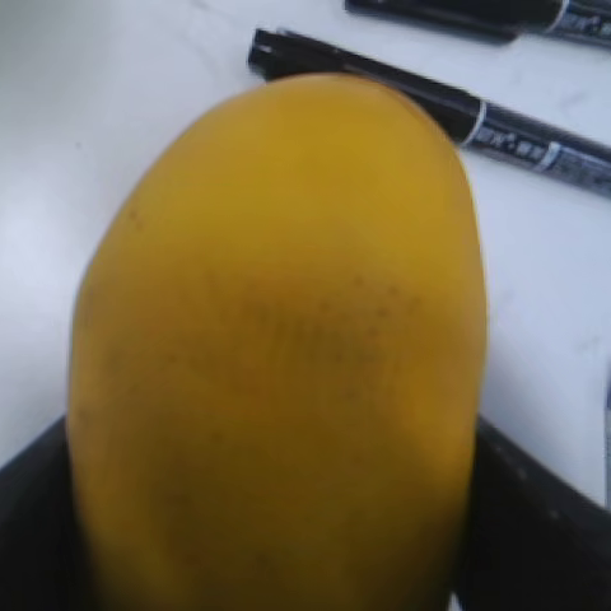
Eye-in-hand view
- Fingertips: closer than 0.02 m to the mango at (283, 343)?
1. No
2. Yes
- 1
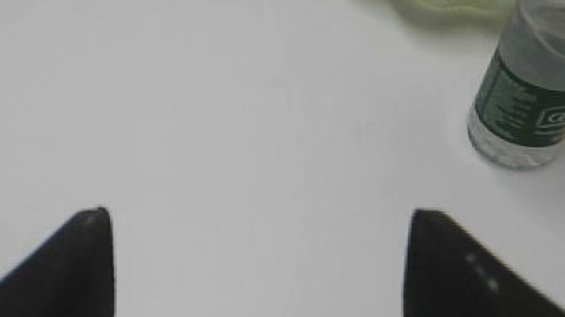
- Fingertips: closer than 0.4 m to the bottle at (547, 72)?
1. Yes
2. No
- 1
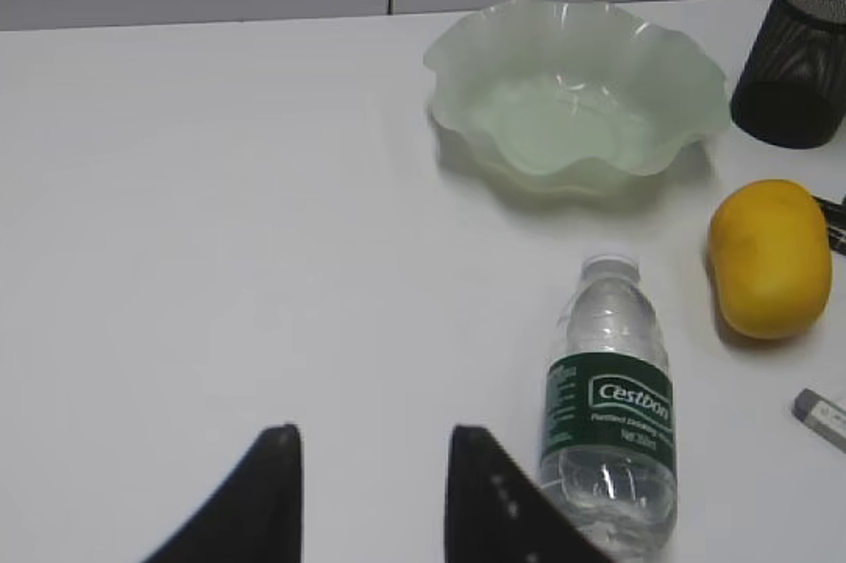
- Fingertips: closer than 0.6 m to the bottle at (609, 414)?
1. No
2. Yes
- 2
